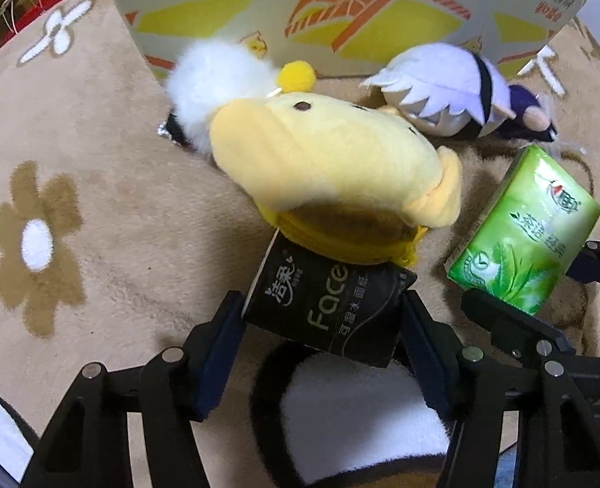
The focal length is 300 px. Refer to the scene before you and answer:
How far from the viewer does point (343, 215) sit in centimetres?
10.0

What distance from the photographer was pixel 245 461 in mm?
130

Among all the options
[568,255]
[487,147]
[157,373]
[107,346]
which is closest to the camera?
[157,373]

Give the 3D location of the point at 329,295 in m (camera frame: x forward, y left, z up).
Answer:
(0.111, -0.011, -0.020)

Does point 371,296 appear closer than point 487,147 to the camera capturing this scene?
Yes

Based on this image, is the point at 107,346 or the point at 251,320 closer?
the point at 251,320

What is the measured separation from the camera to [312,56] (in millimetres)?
133

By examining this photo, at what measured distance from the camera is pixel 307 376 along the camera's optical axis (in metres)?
0.135

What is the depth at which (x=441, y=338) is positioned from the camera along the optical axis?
0.271 feet

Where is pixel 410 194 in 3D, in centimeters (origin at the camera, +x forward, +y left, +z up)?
(10.3, -4.1, 1.8)

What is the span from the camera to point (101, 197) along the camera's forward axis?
5.47 inches

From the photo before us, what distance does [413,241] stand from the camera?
11.2cm

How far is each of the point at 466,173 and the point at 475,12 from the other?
0.094m

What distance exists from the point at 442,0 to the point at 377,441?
226mm

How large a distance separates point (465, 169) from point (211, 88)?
0.144m

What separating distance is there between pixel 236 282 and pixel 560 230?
153 mm

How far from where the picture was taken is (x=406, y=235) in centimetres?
10.9

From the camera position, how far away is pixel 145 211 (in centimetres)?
14.0

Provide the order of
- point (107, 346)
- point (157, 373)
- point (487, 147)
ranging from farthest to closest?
point (487, 147) > point (107, 346) > point (157, 373)

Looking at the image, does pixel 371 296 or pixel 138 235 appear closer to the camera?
pixel 371 296

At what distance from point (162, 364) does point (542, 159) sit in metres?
0.164

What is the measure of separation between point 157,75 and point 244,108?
0.071 m

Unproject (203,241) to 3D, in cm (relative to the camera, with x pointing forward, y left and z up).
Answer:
(14.0, 4.7, 0.1)
